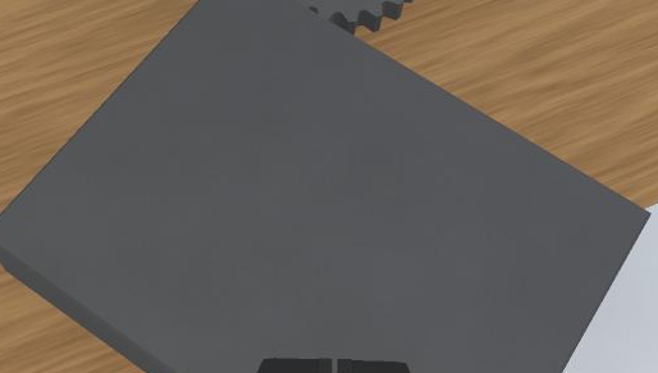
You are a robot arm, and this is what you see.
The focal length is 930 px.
1. I'm trying to tell which is farther from the camera, pixel <654, 99> or the box seen at <318, 226>.
Pixel <654, 99>.
2. What's the range from the camera to pixel <241, 157>? No need to be exact. Write numbers in words.
Twenty-three centimetres.
3. Please identify which of pixel <424, 74> and pixel <569, 191> is nearest the camera.
Pixel <569, 191>.
4. Find the distance between the box seen at <318, 226> and pixel <569, 191>. No need to be exact. Write numbers in words.
Six centimetres.
5. Let me know the depth of pixel <284, 1>. No need to be exact. Write numbers in words.
Twenty-five centimetres.
